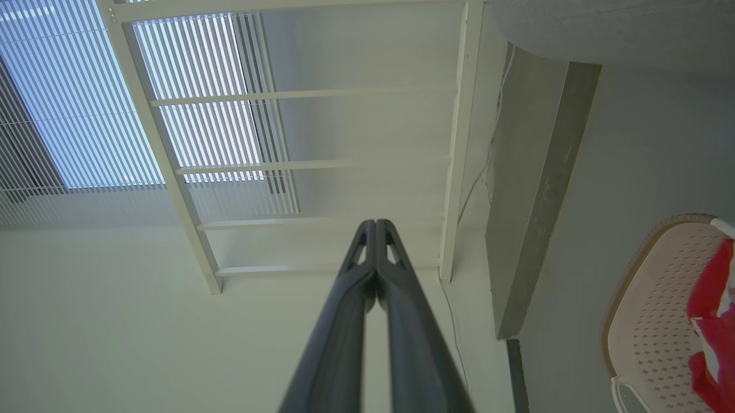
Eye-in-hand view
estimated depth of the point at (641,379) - 37.6 cm
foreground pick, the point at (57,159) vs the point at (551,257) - The point at (551,257)
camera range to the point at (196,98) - 73.5 cm
